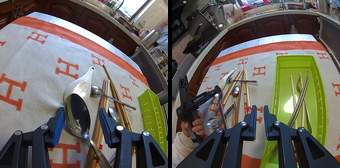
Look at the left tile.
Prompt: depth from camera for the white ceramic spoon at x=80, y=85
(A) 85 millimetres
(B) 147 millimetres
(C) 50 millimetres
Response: (B)

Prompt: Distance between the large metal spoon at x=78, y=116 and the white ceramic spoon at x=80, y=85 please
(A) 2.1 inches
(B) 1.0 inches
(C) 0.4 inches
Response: (A)

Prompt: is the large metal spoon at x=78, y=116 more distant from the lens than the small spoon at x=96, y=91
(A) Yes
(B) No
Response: (B)

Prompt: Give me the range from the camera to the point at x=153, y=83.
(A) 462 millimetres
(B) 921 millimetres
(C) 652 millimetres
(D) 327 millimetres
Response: (C)

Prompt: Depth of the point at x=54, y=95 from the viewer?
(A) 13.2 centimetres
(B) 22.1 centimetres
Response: (A)

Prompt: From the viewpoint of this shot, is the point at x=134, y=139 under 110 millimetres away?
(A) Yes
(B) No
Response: (A)

